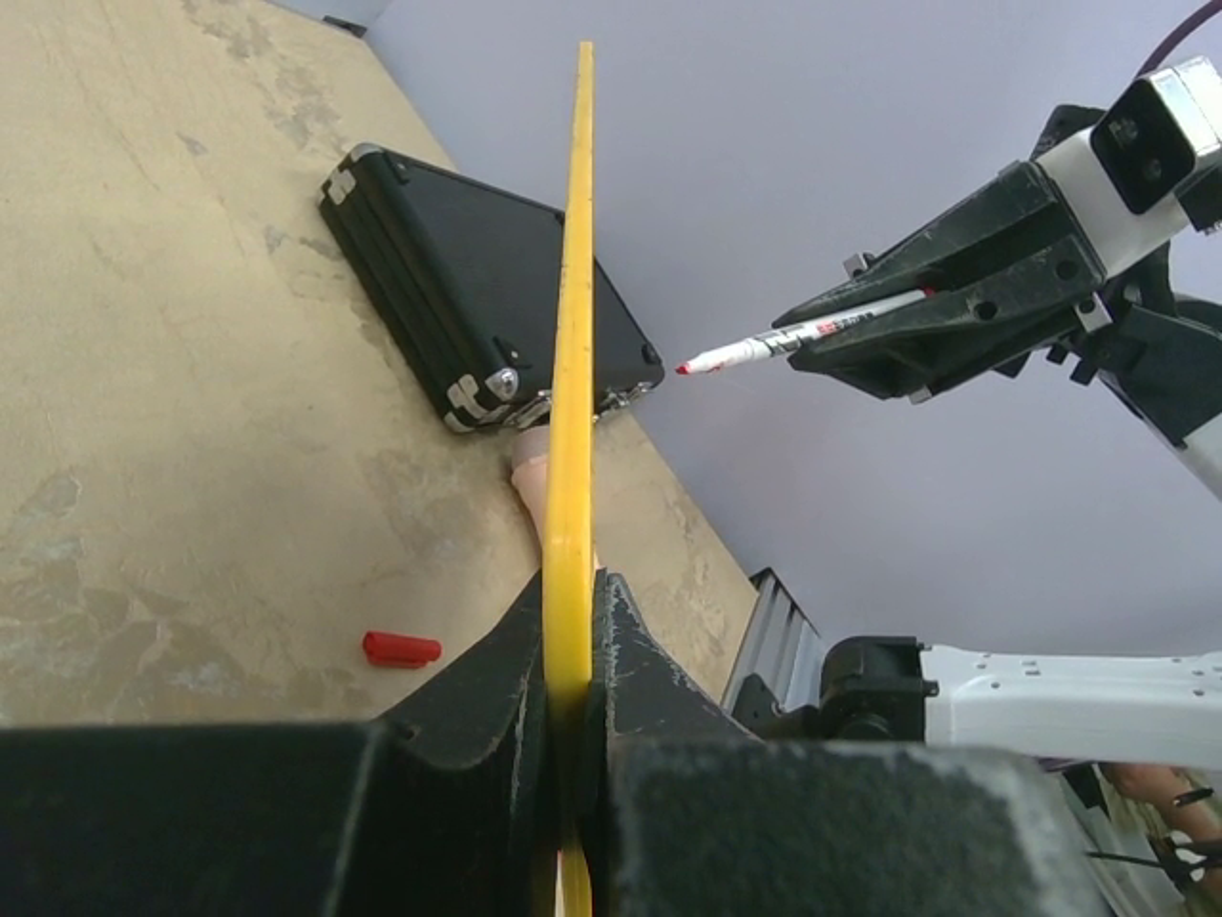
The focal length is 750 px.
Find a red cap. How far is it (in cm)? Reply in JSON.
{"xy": [401, 648], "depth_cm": 36.3}
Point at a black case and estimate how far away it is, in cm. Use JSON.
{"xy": [459, 268], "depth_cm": 50.5}
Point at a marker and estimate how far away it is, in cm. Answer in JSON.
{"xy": [793, 339], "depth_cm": 29.5}
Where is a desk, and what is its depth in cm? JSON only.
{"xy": [172, 383], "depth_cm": 35.1}
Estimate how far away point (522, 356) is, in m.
0.504
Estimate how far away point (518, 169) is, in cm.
78.6
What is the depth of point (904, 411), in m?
0.728
